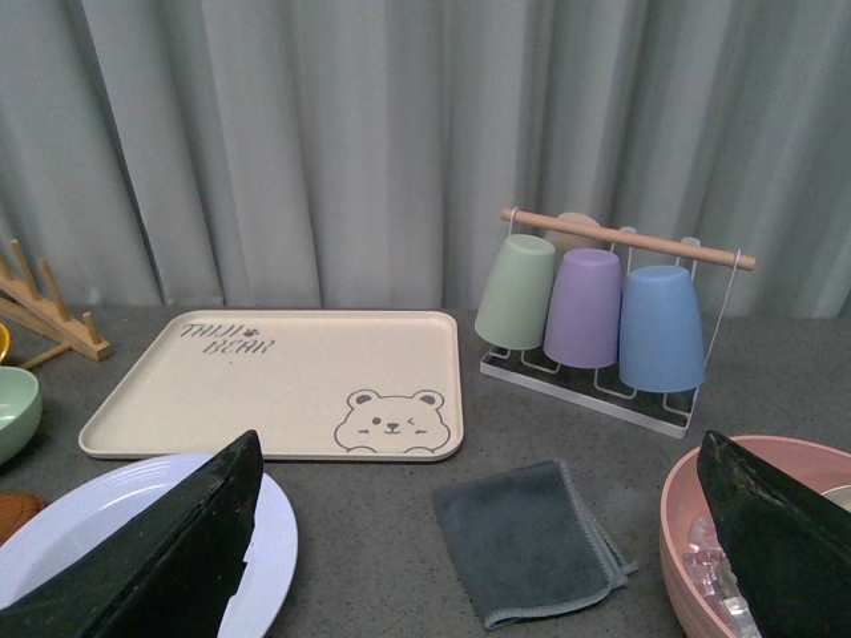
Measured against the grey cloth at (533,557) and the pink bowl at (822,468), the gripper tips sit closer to the grey cloth.
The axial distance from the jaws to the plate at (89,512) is 210 millimeters.
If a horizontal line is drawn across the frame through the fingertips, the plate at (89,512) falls below it.
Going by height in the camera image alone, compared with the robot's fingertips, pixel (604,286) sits higher.
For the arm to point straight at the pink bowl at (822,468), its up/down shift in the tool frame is 215 millimeters down.
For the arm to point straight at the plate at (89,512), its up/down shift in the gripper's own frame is 268 millimeters down.
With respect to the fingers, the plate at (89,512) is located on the left.
